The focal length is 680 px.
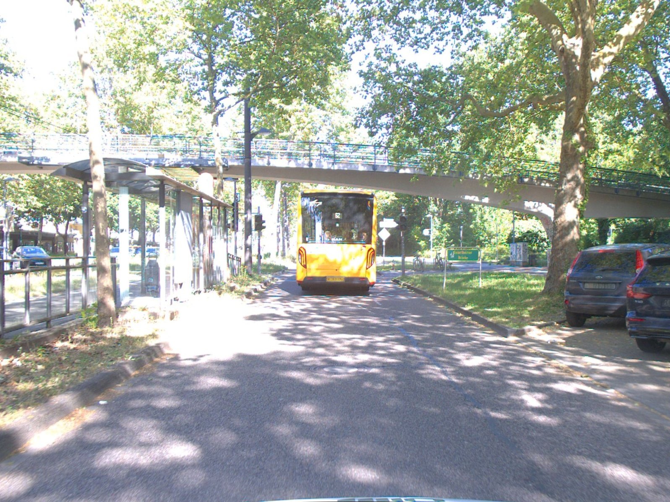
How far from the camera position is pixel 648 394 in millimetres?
6899

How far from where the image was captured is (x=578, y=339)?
1083 centimetres

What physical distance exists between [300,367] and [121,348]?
245 cm

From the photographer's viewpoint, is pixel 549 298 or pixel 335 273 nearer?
pixel 549 298

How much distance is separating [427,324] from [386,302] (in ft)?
17.3

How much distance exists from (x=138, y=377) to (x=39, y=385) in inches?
50.2

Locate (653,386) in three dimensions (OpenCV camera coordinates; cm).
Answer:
(349, 142, 731)

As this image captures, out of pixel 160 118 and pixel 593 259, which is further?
pixel 160 118

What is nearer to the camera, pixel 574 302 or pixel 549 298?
pixel 574 302

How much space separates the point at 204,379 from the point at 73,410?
186cm

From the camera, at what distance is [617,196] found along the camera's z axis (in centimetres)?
3772

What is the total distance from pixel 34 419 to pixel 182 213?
363 inches

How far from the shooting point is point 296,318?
14.4 metres

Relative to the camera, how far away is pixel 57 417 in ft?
18.9

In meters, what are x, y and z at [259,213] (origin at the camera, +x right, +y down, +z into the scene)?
(-3.78, -1.79, 34.21)

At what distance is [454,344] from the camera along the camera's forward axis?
1071 centimetres

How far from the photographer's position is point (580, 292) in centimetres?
1206

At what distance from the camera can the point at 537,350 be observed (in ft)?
32.9

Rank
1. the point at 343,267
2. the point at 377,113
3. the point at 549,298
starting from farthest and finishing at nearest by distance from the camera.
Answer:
the point at 377,113 > the point at 343,267 > the point at 549,298

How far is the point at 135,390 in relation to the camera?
727 centimetres

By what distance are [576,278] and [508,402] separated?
20.1 feet

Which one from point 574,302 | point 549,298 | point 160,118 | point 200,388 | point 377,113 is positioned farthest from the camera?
point 160,118

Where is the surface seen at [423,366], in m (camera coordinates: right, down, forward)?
(1.13, 1.42, 8.65)
